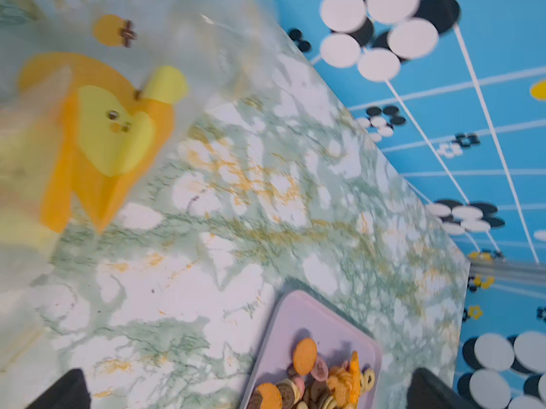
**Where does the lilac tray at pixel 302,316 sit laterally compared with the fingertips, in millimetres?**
Best guess: 85 millimetres to the right.

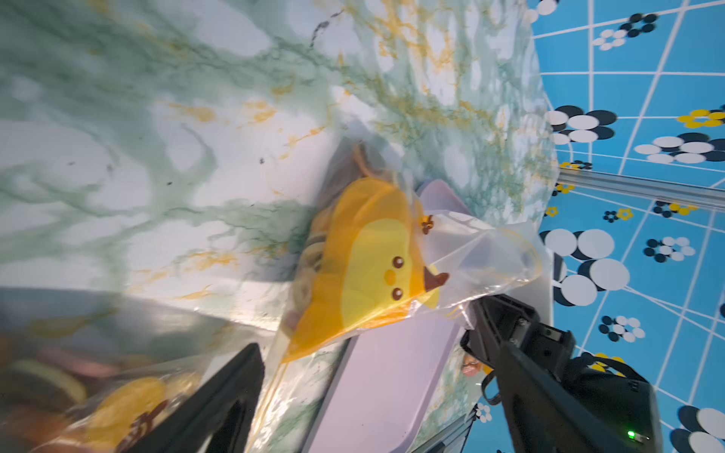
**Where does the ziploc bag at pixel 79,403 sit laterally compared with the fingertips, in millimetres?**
Best guess: 129 millimetres to the left.

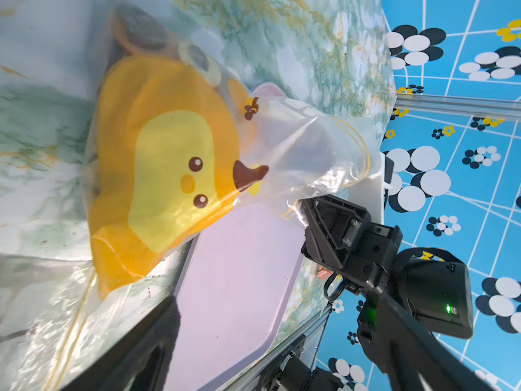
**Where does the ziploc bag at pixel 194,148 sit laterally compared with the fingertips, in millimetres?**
Best guess: 43 millimetres to the left.

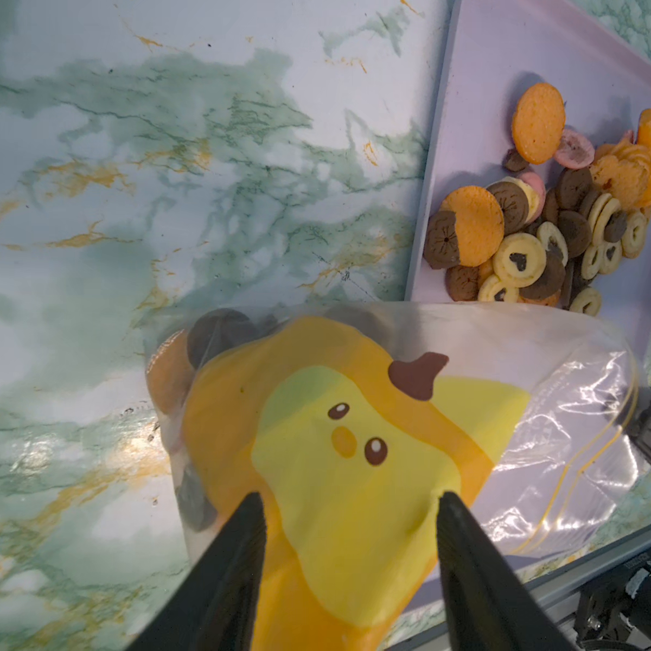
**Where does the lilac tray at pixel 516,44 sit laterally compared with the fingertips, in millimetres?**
Best guess: 105 millimetres to the right.

